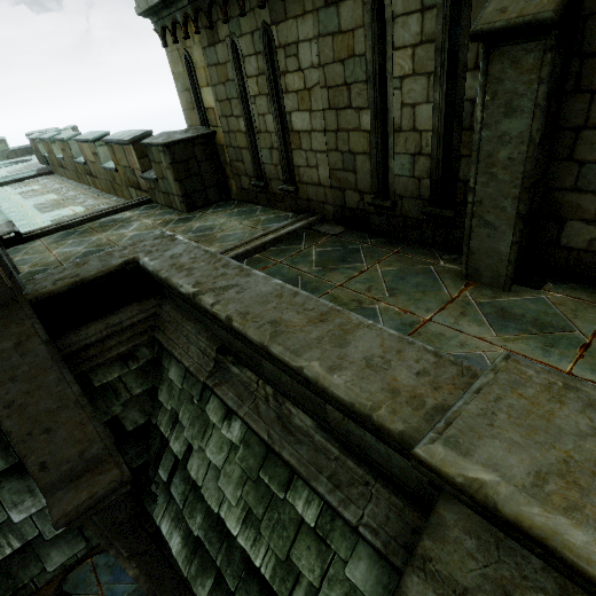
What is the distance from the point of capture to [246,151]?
25.5 ft

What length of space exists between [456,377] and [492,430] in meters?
0.57

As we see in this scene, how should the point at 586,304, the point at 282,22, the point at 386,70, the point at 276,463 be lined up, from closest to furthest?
the point at 276,463
the point at 586,304
the point at 386,70
the point at 282,22

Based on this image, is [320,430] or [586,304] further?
[586,304]

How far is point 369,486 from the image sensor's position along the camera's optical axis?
2481mm

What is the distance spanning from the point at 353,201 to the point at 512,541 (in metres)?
5.30

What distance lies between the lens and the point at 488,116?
3.49 m

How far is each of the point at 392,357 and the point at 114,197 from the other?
12691 mm

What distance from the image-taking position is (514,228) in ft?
12.2

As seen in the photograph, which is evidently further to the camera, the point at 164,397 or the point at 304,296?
the point at 164,397

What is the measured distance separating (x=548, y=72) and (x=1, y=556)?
6.81 metres

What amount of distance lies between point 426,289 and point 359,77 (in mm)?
3021

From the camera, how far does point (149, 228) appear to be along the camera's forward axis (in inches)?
314

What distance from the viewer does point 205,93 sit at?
805cm

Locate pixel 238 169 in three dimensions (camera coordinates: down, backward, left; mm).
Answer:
(-2843, -8286, 1298)

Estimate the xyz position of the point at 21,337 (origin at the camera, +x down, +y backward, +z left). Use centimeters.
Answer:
(42, -391, 290)

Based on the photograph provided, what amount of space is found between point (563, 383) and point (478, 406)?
46 centimetres

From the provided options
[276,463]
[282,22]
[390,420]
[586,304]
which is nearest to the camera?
[390,420]

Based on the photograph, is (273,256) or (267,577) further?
(273,256)

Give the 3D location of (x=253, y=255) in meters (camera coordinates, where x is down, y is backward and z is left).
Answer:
(-0.69, -6.05, 0.71)

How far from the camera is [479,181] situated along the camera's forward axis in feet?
12.5

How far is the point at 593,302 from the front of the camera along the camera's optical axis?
367 centimetres

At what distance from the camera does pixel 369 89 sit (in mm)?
4967
